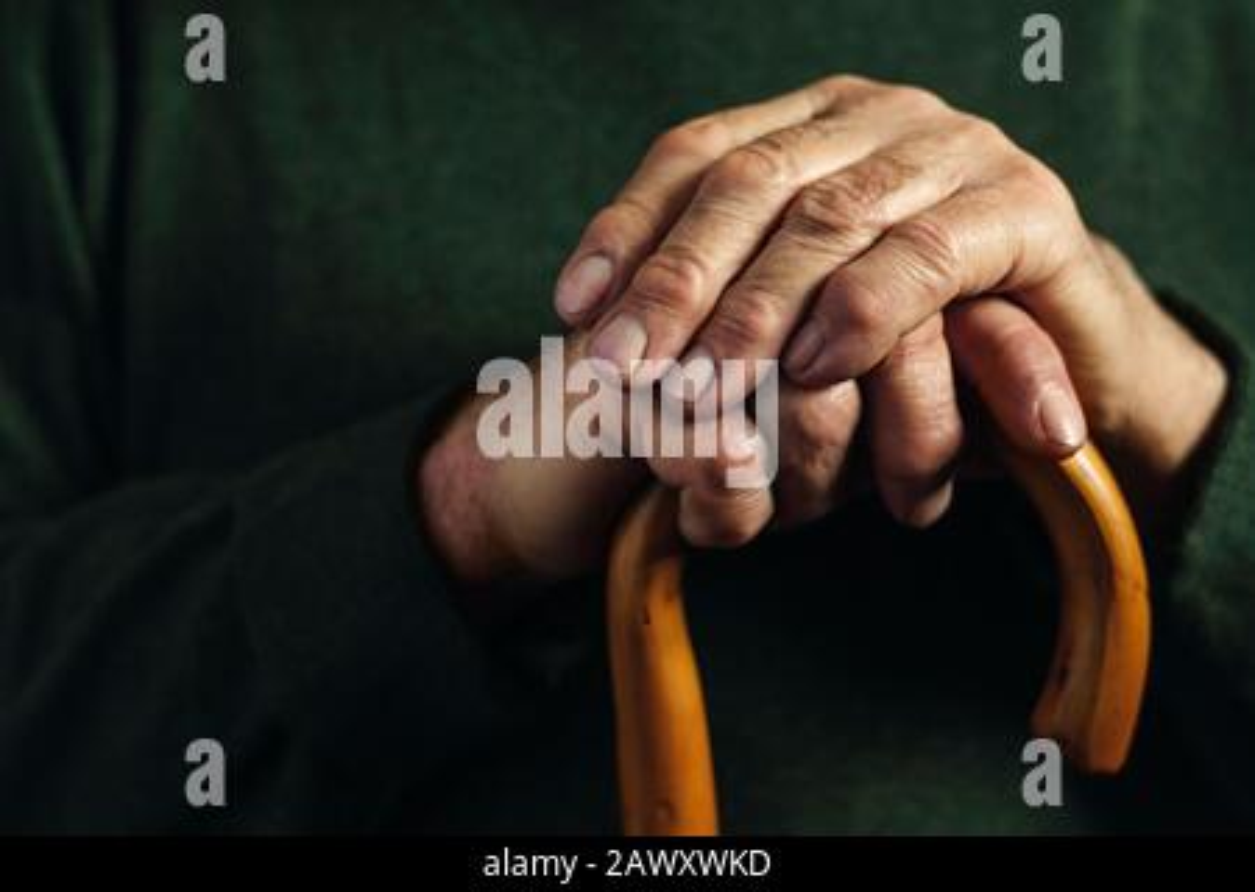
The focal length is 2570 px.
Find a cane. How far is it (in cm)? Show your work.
Pixel: (1061, 712)
Opposite edges: (614, 695), (1144, 595)
Apparent size = √((1144 − 614)² + (695 − 595)²) = 539 px
Real size ≈ 13.0 cm
Distance = focal length × real size / apparent size = 2570 × 13.0 / 539 = 62.0 cm
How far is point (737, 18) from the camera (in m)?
0.804
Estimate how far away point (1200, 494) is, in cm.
69.4
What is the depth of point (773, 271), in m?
0.625
